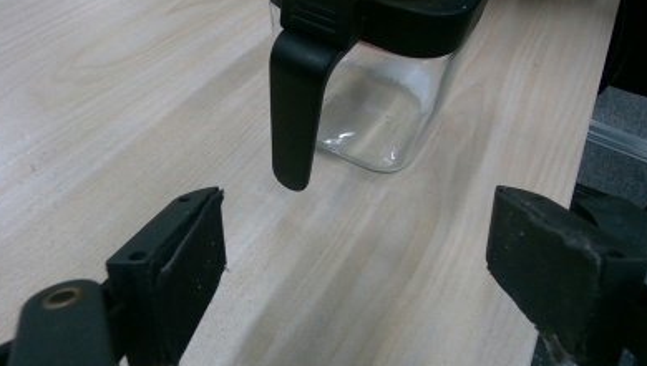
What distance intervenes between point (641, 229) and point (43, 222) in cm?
36.7

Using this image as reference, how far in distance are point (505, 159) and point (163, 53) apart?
0.660ft

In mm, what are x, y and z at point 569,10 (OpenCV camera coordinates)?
(189, -132, 271)

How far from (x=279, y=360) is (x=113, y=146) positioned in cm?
12.6

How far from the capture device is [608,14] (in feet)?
0.89

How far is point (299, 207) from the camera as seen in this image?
159 millimetres

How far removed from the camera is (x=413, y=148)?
0.17 meters

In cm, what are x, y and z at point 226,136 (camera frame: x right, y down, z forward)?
(-4.8, -2.3, 18.1)

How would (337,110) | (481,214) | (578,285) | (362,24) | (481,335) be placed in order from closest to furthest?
1. (578,285)
2. (362,24)
3. (481,335)
4. (481,214)
5. (337,110)

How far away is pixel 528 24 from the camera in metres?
0.26

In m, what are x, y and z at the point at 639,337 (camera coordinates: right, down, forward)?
(0.056, 0.027, 0.062)

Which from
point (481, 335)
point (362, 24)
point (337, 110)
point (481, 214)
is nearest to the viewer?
point (362, 24)

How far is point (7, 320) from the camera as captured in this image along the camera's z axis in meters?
0.13

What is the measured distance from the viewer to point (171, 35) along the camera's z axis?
0.23 m

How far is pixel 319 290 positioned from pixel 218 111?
108mm

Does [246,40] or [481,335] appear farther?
[246,40]

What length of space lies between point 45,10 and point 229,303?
23.5 cm

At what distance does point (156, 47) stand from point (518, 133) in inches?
8.44

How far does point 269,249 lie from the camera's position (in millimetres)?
148

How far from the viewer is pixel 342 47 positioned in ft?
0.34

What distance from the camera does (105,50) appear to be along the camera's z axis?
0.699ft

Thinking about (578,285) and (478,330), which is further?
(478,330)

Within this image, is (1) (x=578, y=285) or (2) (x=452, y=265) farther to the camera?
(2) (x=452, y=265)
